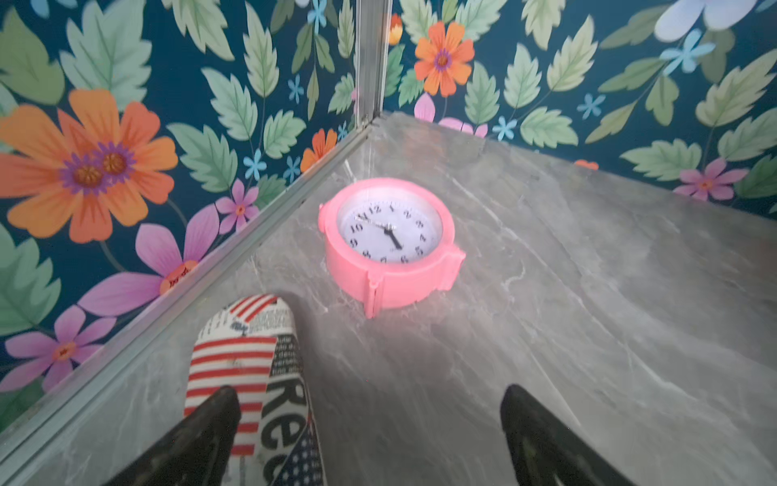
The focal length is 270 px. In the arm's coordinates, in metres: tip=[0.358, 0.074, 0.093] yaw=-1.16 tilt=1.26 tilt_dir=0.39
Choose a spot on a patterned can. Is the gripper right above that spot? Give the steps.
Patterned can: pixel (251, 378)
Where the gripper would land: (364, 450)
Offset right in the image ~ -0.060 m
Offset up in the image ~ 0.022 m
Image right, in the arm's axes = (cos(yaw), sin(yaw)) = (cos(-1.16), sin(-1.16)) = (0.399, -0.917)
Image up, in the arm's axes = (-sin(yaw), cos(yaw)) = (0.917, 0.399)
Move = offset right * image right + offset up * image up = -0.060 * (0.399, -0.917) + 0.022 * (0.917, 0.399) = (-0.004, 0.064) m
New position = tip + move = (0.358, 0.074) + (-0.004, 0.064) = (0.354, 0.138) m
Length of the move = sqrt((-0.004)**2 + 0.064**2) = 0.064 m
Lined up (within 0.02 m)? 0.064 >= 0.02, so no
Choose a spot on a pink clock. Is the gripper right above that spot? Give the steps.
Pink clock: pixel (389, 240)
Where the gripper would land: (364, 450)
Offset right in the image ~ 0.014 m
Offset up in the image ~ 0.124 m
Image right, in the arm's axes = (cos(yaw), sin(yaw)) = (cos(-1.16), sin(-1.16)) = (0.399, -0.917)
Image up, in the arm's axes = (-sin(yaw), cos(yaw)) = (0.917, 0.399)
Move = offset right * image right + offset up * image up = 0.014 * (0.399, -0.917) + 0.124 * (0.917, 0.399) = (0.119, 0.037) m
New position = tip + move = (0.358, 0.074) + (0.119, 0.037) = (0.477, 0.111) m
Length of the move = sqrt(0.119**2 + 0.037**2) = 0.125 m
Lined up (within 0.02 m)? 0.125 >= 0.02, so no
